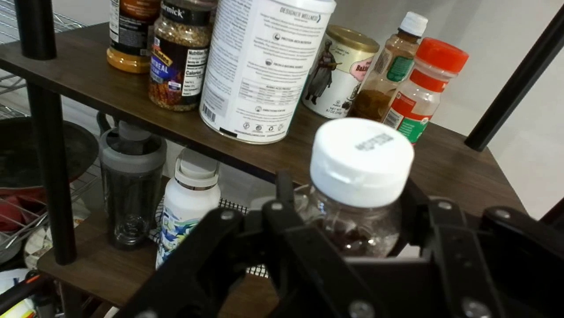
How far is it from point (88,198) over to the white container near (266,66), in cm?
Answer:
98.9 centimeters.
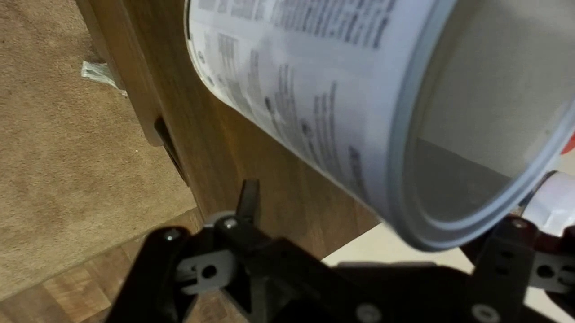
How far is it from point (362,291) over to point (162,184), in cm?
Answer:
151.0 centimeters.
